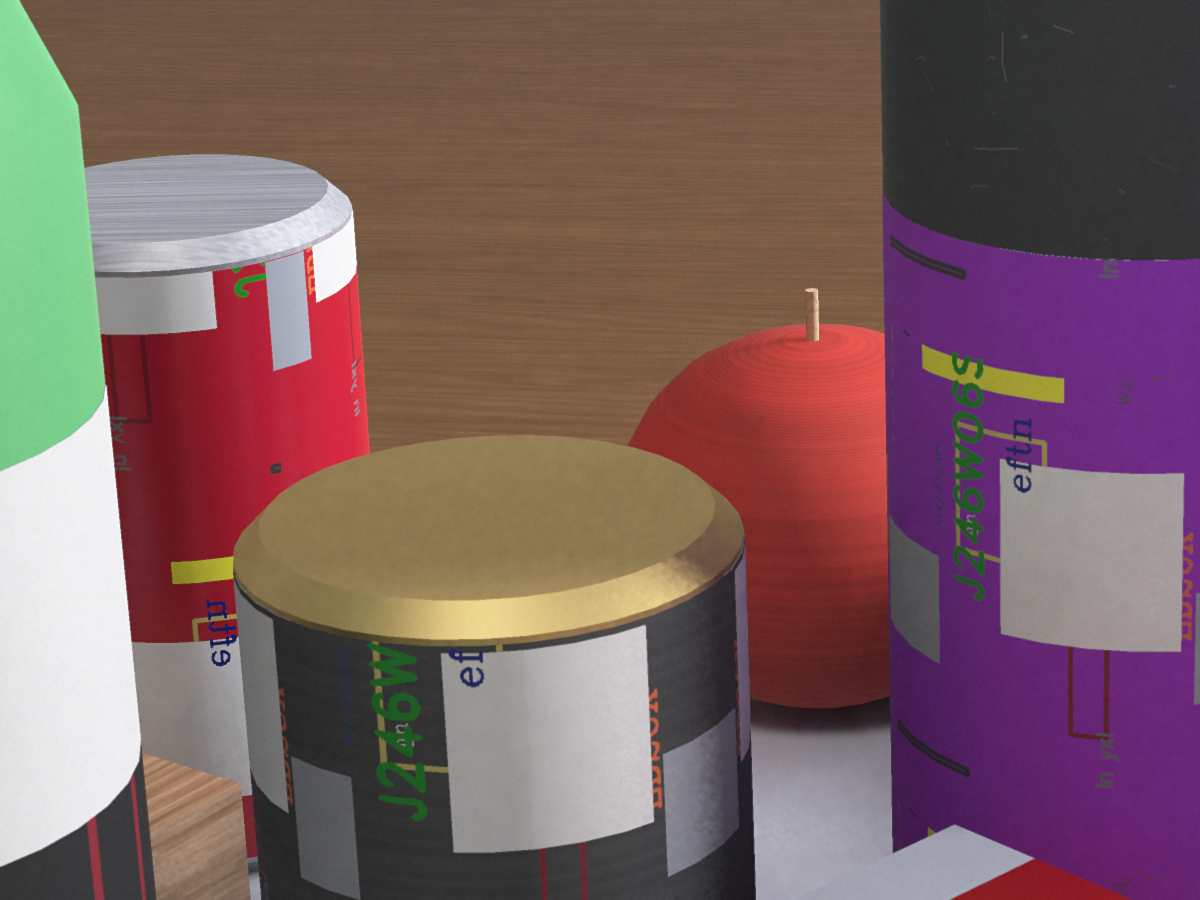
Measured in 3D, the distance from the spot at pixel (x=520, y=665) to the spot at pixel (x=182, y=182) is 7.6 inches.
The distance between the camera and the spot at pixel (x=520, y=665) comes out to 18.2 inches.
Taking depth into account, the spot at pixel (x=1125, y=608) and the spot at pixel (x=163, y=151) are 124.2 inches apart.
The camera is separated from the spot at pixel (x=182, y=182) by 24.7 inches.
The spot at pixel (x=874, y=590) has a depth from the camera of 25.7 inches.
Looking at the spot at pixel (x=981, y=794) and the spot at pixel (x=163, y=151), the camera sits closer to the spot at pixel (x=981, y=794).
